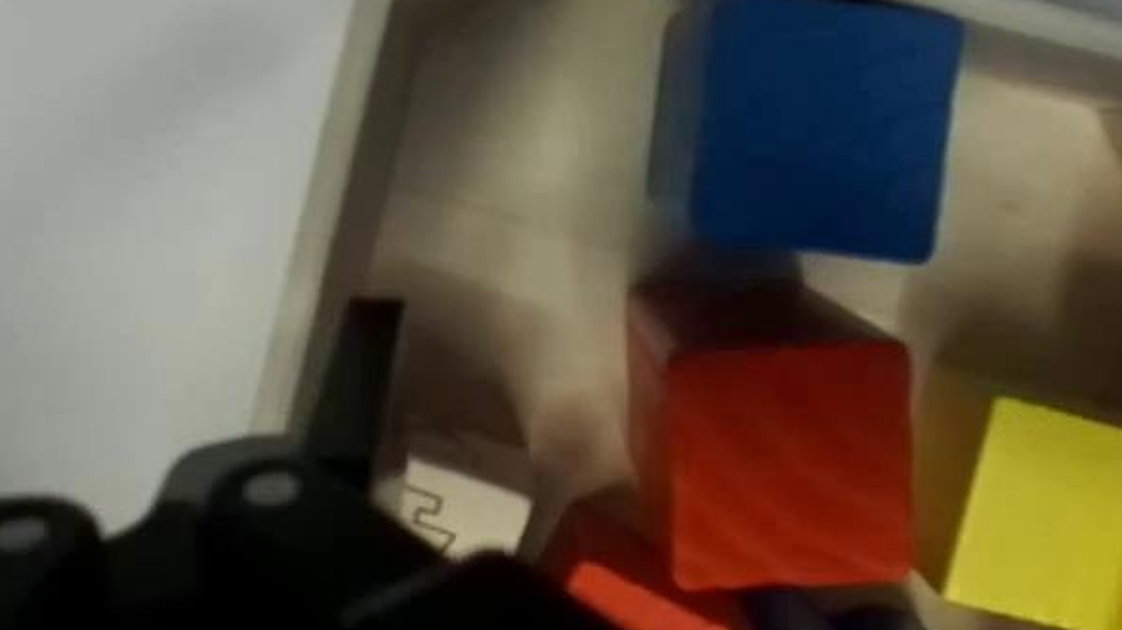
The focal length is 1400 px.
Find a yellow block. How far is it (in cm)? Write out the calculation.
Position in the image: (1065, 525)
Opposite edges: (1039, 621), (1093, 422)
Apparent size = √((1093 - 1039)² + (621 - 422)²) = 206 px
Actual size ≈ 3.0 cm
Depth = focal length · actual size / apparent size = 1400 · 3.0 / 206 = 20.4 cm
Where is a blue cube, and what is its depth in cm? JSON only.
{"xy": [802, 102], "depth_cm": 17.1}
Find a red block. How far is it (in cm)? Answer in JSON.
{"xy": [769, 378], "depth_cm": 16.9}
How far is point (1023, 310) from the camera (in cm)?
23.2
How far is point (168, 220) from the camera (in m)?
0.23
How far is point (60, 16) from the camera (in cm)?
22.9
